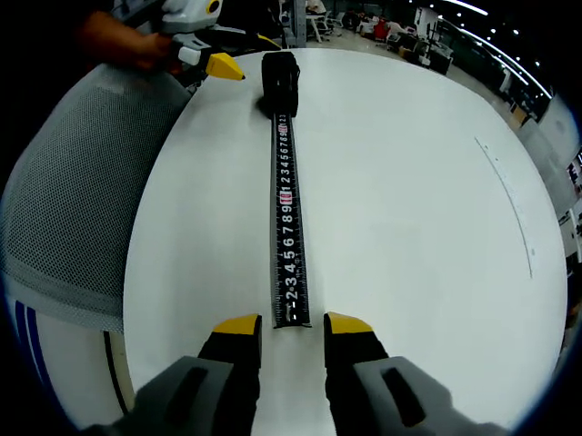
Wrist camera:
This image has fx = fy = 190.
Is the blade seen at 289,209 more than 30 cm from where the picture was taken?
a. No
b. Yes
a
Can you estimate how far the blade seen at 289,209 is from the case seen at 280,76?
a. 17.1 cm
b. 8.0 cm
a
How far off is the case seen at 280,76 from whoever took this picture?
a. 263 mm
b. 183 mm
b
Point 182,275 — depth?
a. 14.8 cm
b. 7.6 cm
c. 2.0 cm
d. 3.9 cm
a
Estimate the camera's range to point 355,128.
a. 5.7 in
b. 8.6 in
b
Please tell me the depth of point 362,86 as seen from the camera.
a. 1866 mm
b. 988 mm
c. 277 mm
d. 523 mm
c
